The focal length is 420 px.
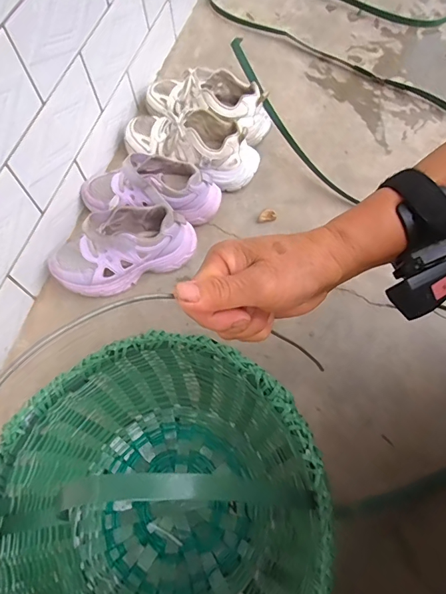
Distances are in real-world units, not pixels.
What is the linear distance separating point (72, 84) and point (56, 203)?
0.553 feet

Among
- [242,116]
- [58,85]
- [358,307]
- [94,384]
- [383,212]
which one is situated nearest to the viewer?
[383,212]

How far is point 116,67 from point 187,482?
646 millimetres

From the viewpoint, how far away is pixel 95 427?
510 mm

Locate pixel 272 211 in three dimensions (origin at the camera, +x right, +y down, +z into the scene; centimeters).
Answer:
(7.9, -13.7, 66.7)

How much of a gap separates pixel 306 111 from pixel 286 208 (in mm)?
226

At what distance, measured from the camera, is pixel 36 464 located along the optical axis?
0.457 m

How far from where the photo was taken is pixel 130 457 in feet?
1.725

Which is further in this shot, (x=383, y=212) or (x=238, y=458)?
(x=238, y=458)

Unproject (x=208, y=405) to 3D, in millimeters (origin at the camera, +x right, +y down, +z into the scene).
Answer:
(-19, 137, 524)

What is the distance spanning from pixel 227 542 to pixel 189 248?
394 mm

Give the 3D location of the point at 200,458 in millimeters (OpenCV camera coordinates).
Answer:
(-29, 205, 527)

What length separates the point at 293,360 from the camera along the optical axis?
586 mm

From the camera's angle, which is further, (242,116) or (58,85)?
(242,116)

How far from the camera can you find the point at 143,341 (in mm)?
429

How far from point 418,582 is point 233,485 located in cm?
34.6

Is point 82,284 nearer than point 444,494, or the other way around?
point 444,494

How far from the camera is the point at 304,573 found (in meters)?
0.401

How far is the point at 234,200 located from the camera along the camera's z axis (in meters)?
0.702

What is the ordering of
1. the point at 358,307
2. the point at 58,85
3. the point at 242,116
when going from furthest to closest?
the point at 242,116
the point at 358,307
the point at 58,85

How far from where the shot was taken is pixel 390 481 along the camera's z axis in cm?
52.8

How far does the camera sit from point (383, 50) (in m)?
0.845

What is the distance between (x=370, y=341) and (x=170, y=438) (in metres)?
0.312
